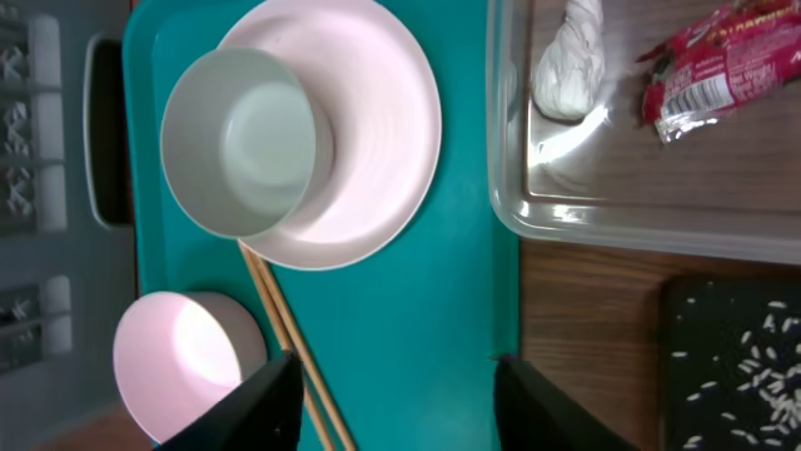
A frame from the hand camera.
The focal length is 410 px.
Operator: The wrapper near <720, 63>: how do the jaws need to move on all three axes to get there? Roughly is fine. Say it as you would aloud.
Robot: one hundred sixty-nine millimetres to the right, sixty millimetres up, one hundred fifty-seven millimetres forward
